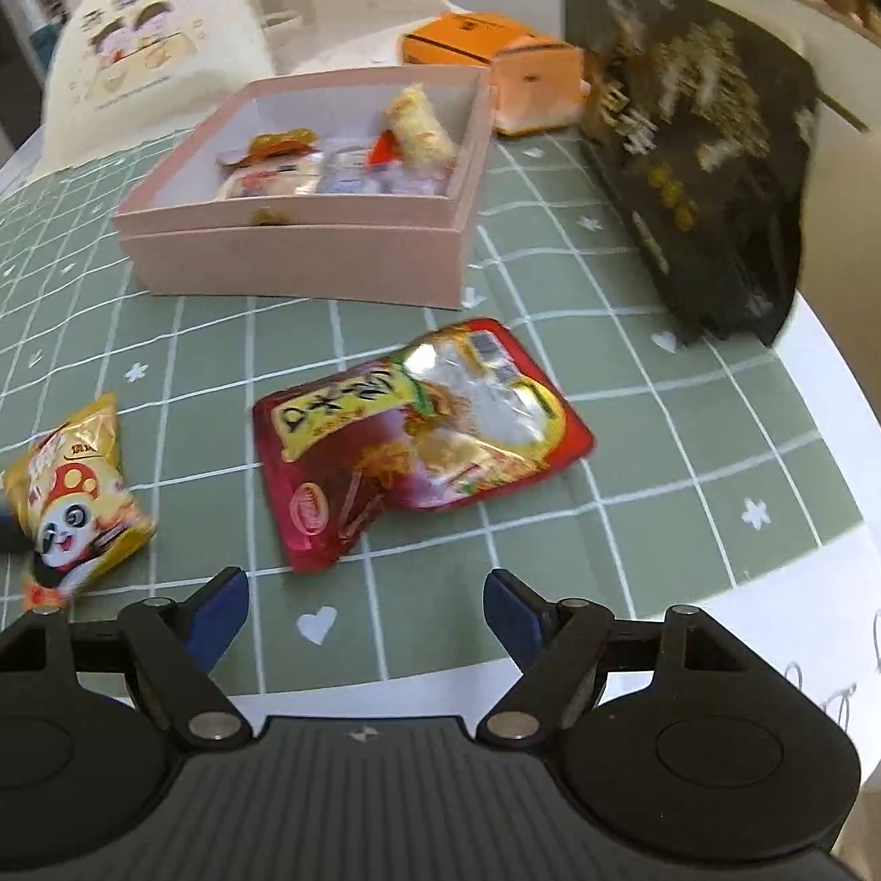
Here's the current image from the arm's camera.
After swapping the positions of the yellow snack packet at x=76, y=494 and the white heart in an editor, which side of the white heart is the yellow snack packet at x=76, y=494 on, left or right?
right
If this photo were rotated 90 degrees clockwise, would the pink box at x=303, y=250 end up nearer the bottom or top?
top
